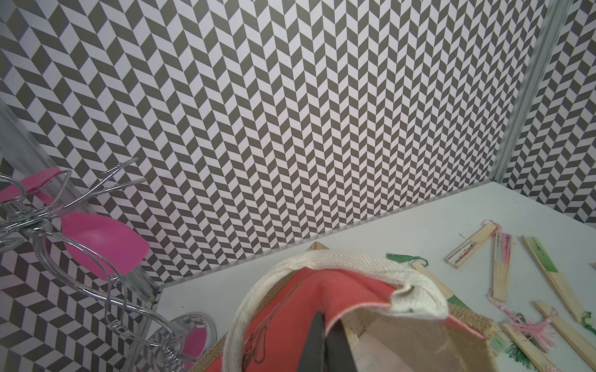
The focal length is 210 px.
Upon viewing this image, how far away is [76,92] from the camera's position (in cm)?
33.7

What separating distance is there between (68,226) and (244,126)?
0.313 m

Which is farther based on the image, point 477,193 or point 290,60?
point 477,193

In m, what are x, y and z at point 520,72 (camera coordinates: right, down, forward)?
(0.574, -0.338, 0.581)

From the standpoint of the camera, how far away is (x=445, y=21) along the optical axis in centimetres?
46.1

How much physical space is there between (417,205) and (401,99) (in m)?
0.339

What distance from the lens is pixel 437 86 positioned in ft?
1.736

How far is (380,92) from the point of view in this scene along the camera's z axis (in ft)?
1.631

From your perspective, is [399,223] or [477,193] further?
[477,193]

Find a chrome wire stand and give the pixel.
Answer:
(82, 289)

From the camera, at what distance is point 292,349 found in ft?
0.245

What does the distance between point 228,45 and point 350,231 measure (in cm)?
51.1

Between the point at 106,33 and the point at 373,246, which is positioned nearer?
the point at 106,33

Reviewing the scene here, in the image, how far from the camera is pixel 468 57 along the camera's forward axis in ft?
1.694

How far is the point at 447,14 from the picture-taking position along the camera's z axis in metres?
0.456

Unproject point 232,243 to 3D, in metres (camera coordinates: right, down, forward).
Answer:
(-0.230, 0.118, 0.577)

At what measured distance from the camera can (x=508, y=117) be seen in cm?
65.2

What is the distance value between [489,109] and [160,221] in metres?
0.934
